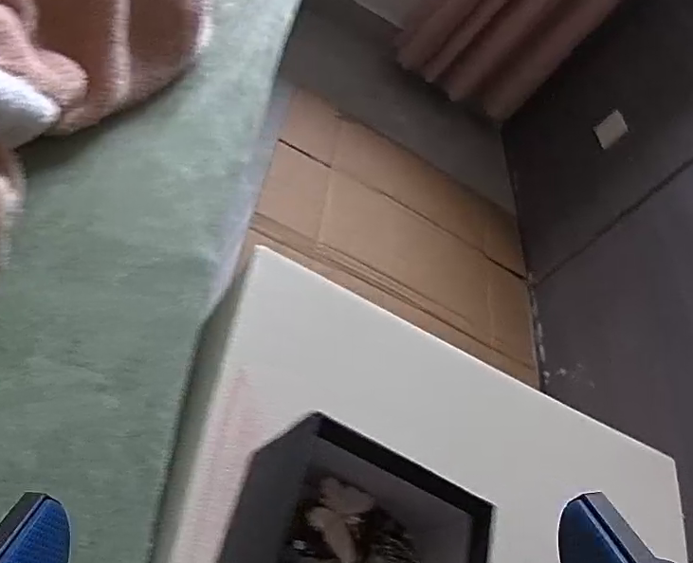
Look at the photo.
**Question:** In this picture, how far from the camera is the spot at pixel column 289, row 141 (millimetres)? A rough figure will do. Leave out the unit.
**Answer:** 1170

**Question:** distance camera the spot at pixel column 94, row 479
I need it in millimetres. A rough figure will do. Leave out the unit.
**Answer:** 213

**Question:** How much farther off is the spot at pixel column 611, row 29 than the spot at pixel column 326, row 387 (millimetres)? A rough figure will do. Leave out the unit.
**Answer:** 1136

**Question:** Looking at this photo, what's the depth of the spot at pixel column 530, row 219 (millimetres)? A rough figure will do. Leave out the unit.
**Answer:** 1466

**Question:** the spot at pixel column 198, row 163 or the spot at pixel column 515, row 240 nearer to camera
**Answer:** spot at pixel column 198, row 163

